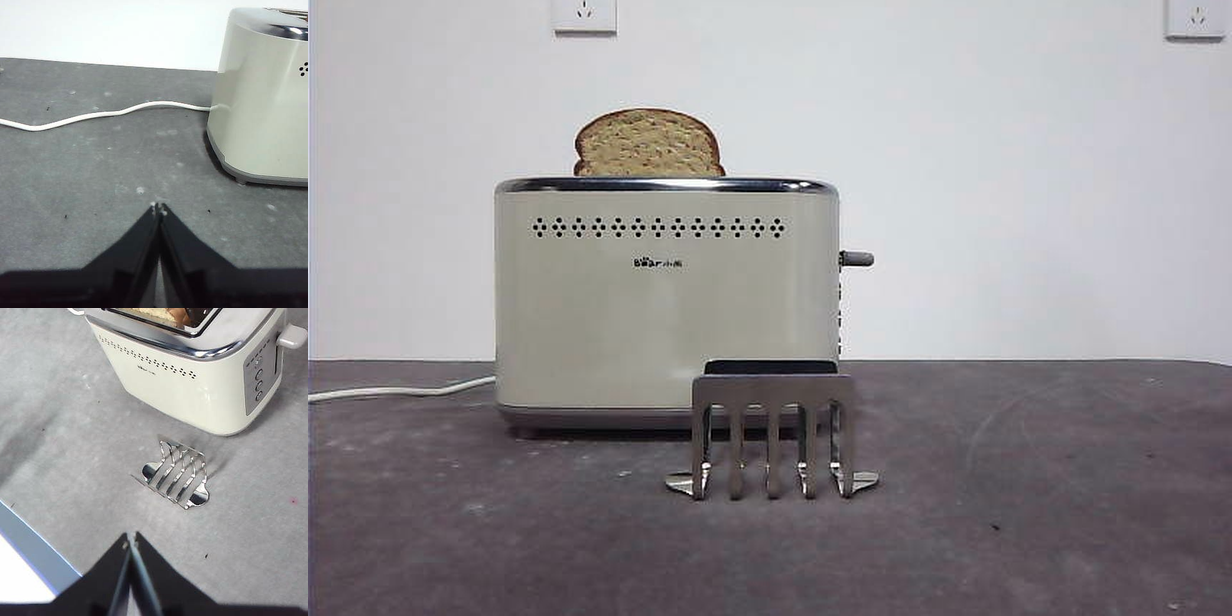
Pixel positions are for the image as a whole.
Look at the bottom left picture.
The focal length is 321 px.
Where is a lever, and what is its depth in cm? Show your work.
Position in the image: (291, 337)
Edge pixels: (281, 333), (305, 341)
Size in pixels = sqrt((305 - 281)^2 + (341 - 333)^2) = 25 px
Real size: about 2.7 cm
Distance = focal length * real size / size in pixels = 321 * 2.7 / 25 = 34.7 cm
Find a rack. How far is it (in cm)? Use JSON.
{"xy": [177, 475], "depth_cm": 48.7}
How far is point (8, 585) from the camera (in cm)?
51.3
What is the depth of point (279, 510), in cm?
41.9
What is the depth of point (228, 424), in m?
0.441
